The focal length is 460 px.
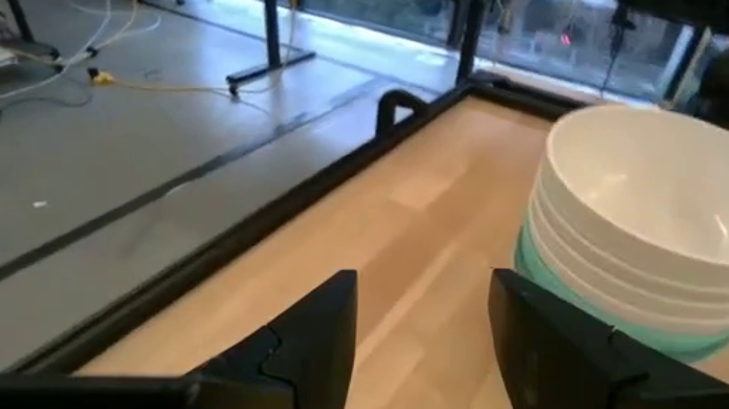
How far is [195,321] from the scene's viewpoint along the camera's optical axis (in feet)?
1.234

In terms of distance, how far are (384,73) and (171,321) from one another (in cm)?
313.4

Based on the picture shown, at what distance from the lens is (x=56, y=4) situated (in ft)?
13.382

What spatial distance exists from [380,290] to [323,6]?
415.8cm

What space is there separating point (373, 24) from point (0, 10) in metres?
2.696

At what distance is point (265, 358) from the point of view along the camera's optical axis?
6.3cm

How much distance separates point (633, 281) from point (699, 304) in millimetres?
35

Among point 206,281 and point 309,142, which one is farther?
point 309,142

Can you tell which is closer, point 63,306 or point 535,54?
point 63,306

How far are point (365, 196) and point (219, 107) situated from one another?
7.928 feet

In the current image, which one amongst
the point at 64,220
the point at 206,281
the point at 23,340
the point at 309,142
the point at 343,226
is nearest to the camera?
the point at 206,281

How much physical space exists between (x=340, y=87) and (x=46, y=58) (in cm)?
180.1

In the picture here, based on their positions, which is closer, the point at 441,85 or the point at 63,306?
the point at 63,306

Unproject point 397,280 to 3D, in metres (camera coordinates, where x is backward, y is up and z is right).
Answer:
(-0.423, -0.070, 0.030)

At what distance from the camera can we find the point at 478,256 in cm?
45.5

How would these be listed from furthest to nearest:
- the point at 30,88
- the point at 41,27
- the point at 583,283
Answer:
the point at 41,27
the point at 30,88
the point at 583,283

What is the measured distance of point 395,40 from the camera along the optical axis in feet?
12.911

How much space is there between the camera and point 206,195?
202.6 centimetres

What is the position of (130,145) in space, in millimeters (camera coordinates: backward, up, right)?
(-2327, 292, -1162)

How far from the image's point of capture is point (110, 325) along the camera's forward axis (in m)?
0.354

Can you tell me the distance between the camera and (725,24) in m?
0.413

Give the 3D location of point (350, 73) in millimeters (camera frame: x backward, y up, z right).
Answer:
(-3277, 929, -97)

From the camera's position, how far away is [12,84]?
2.807 meters
